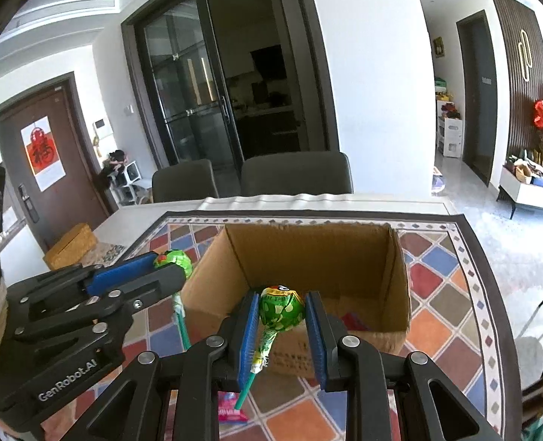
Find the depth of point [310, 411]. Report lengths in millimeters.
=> around 209 millimeters
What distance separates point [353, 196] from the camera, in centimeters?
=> around 63.3 centimeters
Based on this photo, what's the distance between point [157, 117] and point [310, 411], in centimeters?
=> around 213.2 centimeters
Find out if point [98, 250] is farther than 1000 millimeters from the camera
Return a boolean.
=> false
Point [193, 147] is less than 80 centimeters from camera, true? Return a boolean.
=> false
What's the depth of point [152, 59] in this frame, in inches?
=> around 54.8 inches
